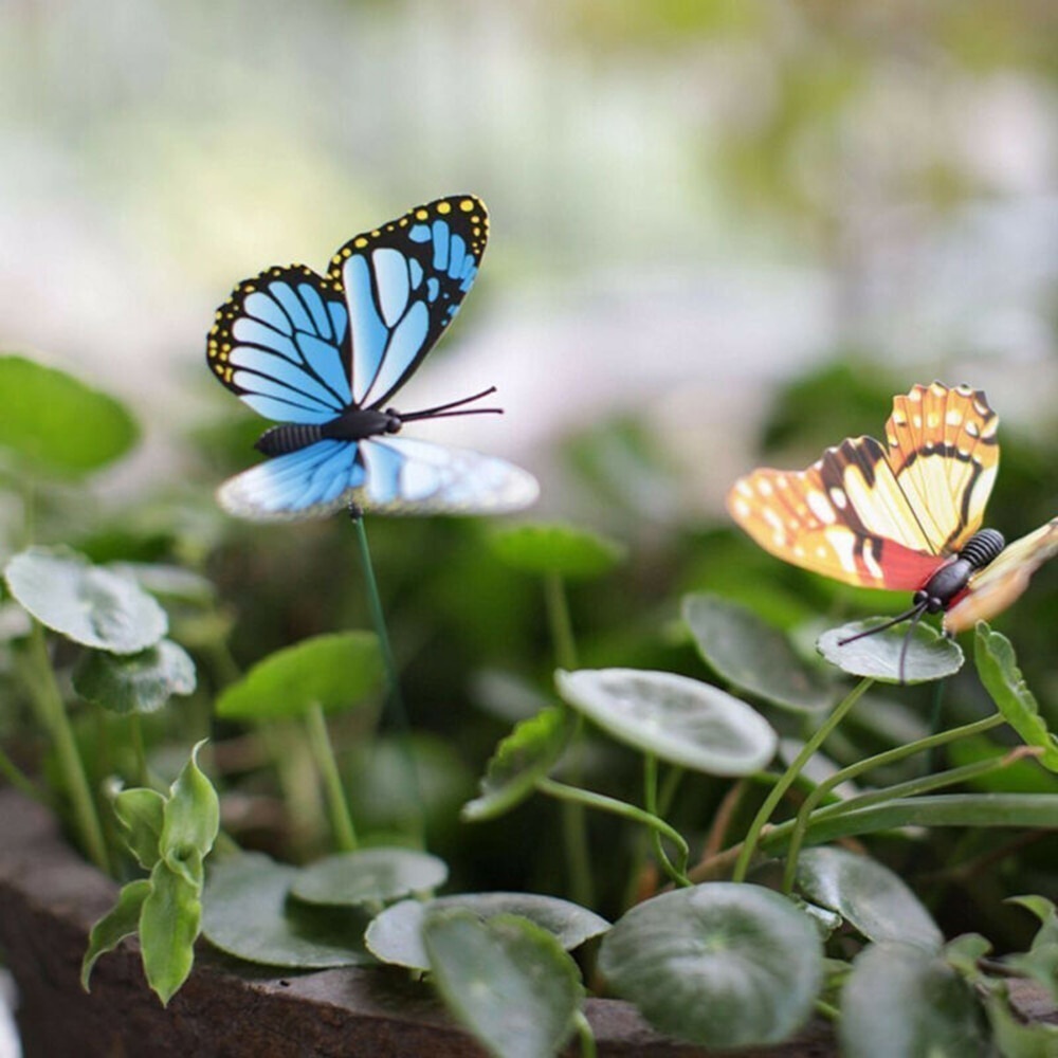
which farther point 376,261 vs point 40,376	Point 40,376
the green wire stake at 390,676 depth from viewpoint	0.407 metres
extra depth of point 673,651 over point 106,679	0.081 metres
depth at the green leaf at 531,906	0.356 metres
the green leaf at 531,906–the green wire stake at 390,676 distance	0.073 metres
